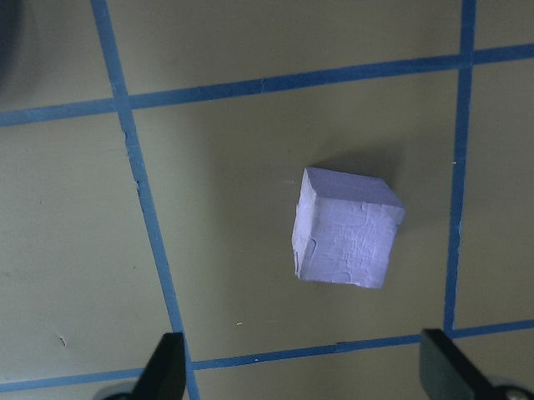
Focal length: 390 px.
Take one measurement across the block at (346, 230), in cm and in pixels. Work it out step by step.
Real size: about 8.0 cm
Edge pixels: (338, 282), (356, 175)
Size in the image = sqrt((356 - 338)^2 + (282 - 175)^2) = 109 px
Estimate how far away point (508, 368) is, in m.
0.371
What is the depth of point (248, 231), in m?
0.309
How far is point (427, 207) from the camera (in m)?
0.307
